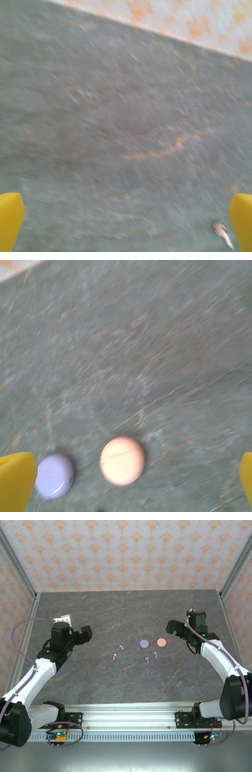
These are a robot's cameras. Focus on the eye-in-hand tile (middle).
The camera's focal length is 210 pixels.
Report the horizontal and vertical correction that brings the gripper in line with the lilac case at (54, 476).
Move 9.7 cm to the left and 12.9 cm down.

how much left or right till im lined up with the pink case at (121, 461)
Around 1.6 cm to the left.

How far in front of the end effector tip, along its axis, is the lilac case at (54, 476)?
10.0 cm forward.

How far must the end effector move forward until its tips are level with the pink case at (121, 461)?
9.0 cm along the approach axis.

